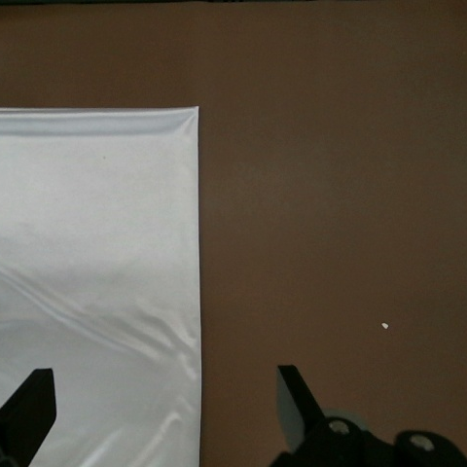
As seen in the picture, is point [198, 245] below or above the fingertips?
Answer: above
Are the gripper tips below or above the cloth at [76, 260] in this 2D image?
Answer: below
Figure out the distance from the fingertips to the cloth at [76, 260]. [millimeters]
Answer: 415mm
